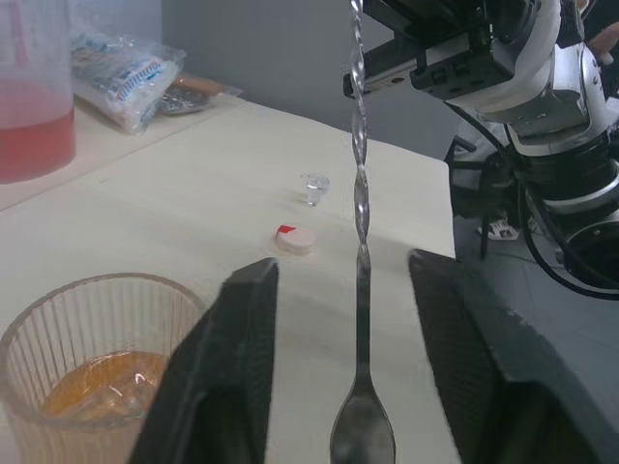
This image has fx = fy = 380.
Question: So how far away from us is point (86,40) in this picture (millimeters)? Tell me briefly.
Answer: 545 millimetres or so.

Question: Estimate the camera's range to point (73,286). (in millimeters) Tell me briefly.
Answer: Around 153 millimetres.

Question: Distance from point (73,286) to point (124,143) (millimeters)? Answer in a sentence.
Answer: I get 361 millimetres.

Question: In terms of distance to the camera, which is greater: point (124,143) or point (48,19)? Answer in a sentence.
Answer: My answer is point (124,143).

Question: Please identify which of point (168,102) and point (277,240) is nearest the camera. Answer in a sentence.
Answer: Point (277,240) is the nearer one.

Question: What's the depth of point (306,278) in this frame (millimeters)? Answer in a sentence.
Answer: The camera is 335 millimetres from point (306,278).

